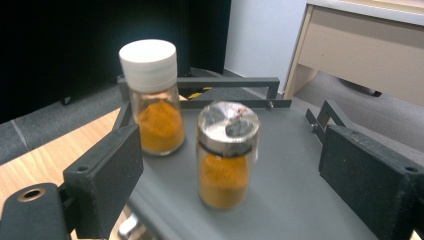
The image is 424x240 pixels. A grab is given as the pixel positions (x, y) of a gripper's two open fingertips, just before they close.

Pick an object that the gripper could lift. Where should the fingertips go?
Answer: [[185, 140], [268, 149]]

